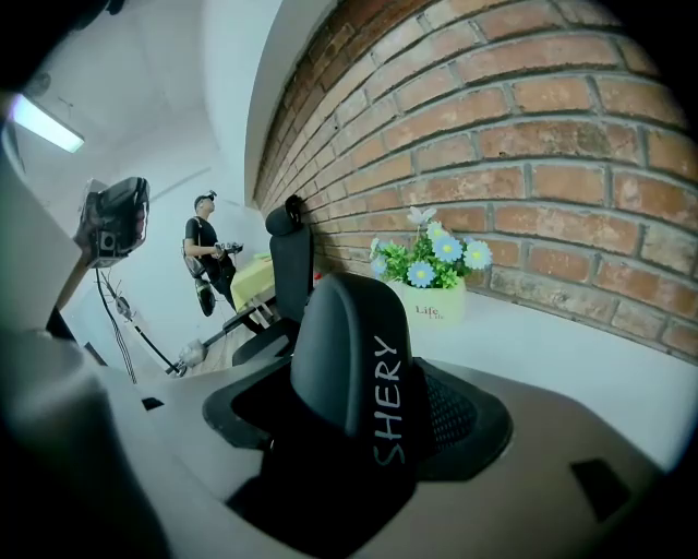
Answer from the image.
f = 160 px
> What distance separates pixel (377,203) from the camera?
40.5 centimetres.
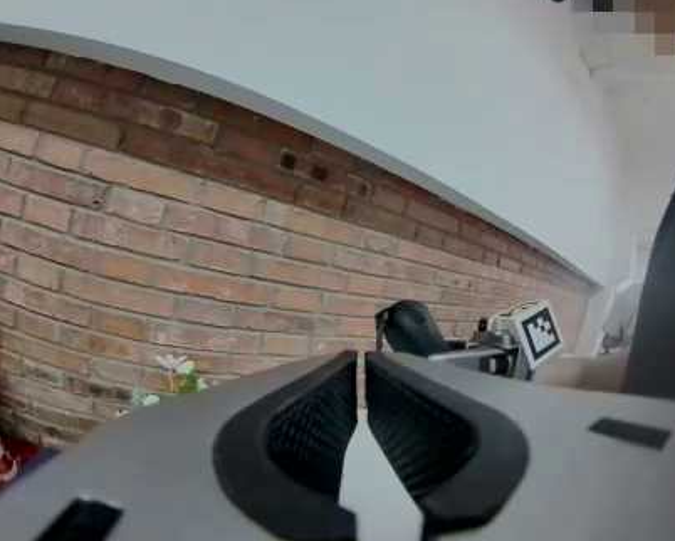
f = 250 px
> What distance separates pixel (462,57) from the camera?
45.5 centimetres.
